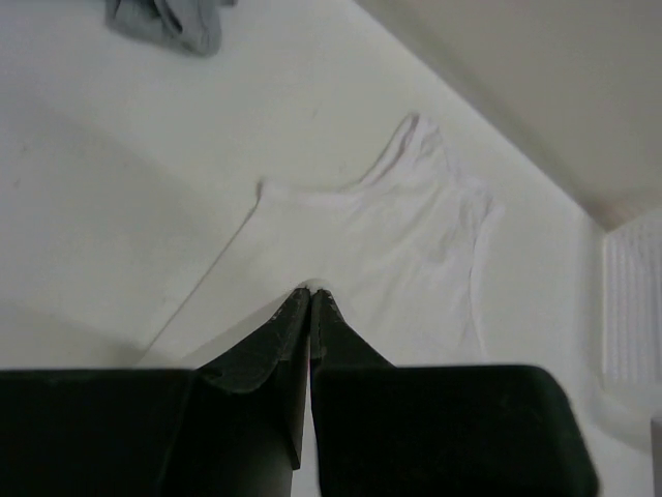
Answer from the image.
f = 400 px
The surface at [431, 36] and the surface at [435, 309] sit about 33.6 cm from each other.
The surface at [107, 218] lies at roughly 27.9 cm from the camera.
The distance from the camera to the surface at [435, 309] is 43.4 cm.
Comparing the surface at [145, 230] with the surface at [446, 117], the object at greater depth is the surface at [446, 117].
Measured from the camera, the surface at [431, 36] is 49.8 cm away.
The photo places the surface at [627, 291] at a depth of 68.7 cm.
